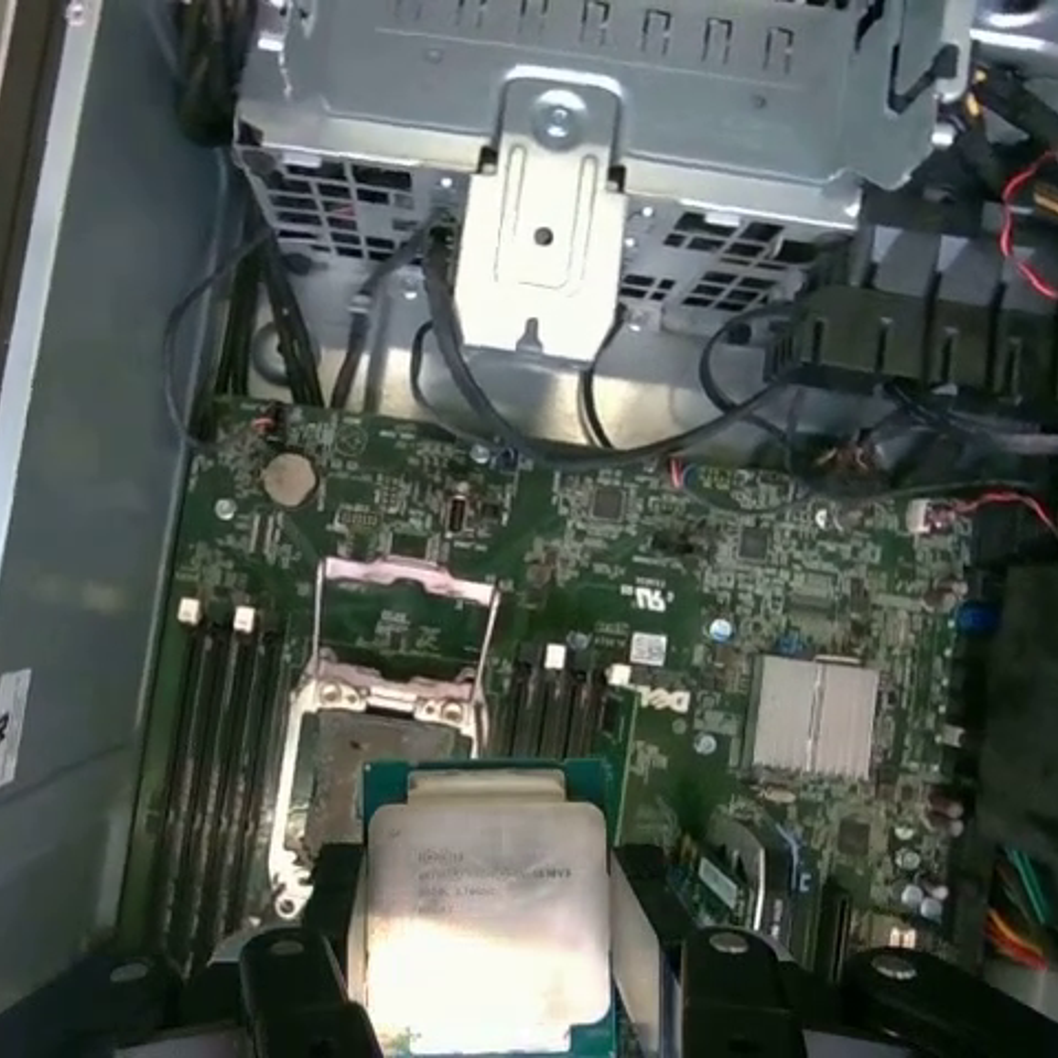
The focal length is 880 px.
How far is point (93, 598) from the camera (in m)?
0.27
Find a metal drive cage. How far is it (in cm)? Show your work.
Location: (545, 201)
Edges: (254, 180), (902, 180)
Size in pixels = 902 - 254 = 648 px
Physical size ≈ 19.4 cm
Depth = focal length × physical size / size in pixels = 880 × 19.4 / 648 = 26.3 cm
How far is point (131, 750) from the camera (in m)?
0.32
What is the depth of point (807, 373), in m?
0.28
